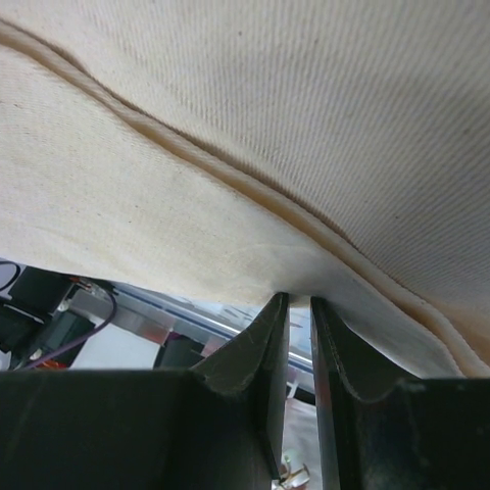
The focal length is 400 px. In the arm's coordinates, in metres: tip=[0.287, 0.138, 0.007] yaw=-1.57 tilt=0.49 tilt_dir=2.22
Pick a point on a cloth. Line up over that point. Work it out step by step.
Cloth: at (404, 162)
Going straight down, the gripper lands at: (299, 299)
Gap right in the image: about 0.018 m
Gap up in the image: about 0.094 m
Image right, in the arm's axes = (cos(yaw), sin(yaw)) = (cos(-1.57), sin(-1.57)) = (0.001, -1.000)
Image up, in the arm's axes = (-sin(yaw), cos(yaw)) = (1.000, 0.001)
Move = gap right * image right + gap up * image up = 0.018 * (0.001, -1.000) + 0.094 * (1.000, 0.001) = (0.094, -0.018) m
Goal = tip + move = (0.287, 0.138) + (0.094, -0.018) = (0.381, 0.120) m
Distance to move = sqrt(0.094^2 + (-0.018)^2) = 0.096 m
Lined up before moving (within 0.02 m)? 0.096 >= 0.02, so no
